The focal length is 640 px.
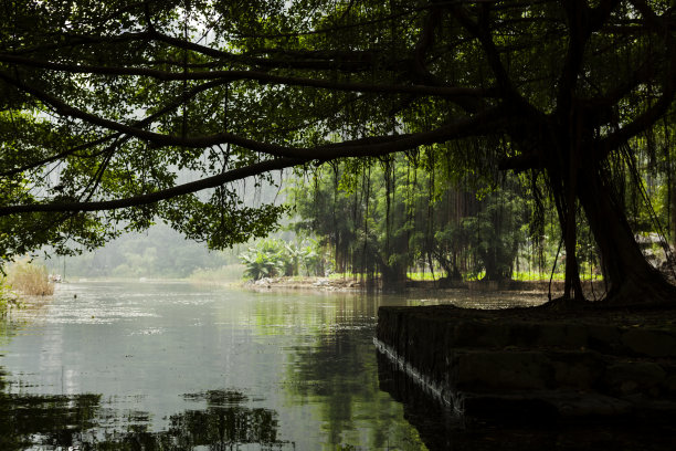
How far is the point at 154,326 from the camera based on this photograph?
53.3ft

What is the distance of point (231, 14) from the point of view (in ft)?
34.4

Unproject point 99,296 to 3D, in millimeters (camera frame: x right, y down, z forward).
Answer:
(-12066, 3611, 32656)

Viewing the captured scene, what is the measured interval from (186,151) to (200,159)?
52 centimetres

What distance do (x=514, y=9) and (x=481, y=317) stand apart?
6.04 meters

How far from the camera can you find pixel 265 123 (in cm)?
1293

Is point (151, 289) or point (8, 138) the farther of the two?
point (151, 289)

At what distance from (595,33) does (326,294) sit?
27.5m

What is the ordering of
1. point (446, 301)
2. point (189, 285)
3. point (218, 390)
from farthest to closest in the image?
point (189, 285), point (446, 301), point (218, 390)

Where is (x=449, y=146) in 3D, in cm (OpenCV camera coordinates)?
(250, -178, 1452)

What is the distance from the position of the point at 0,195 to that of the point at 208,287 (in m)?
40.5

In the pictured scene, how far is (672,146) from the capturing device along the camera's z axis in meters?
15.2

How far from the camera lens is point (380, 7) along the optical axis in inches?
436

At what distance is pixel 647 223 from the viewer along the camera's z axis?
84.2ft

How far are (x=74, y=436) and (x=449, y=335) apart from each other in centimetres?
344

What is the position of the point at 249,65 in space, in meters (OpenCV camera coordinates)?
(-1.33, -2.39, 9.64)

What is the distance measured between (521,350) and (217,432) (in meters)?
2.74

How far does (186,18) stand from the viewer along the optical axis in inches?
251

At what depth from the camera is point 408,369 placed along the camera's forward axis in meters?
8.84

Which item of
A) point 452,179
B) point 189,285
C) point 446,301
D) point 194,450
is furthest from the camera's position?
point 189,285

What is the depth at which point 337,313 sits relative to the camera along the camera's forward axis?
70.0 ft

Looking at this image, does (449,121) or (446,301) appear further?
(446,301)

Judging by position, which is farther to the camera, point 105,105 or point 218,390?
point 105,105
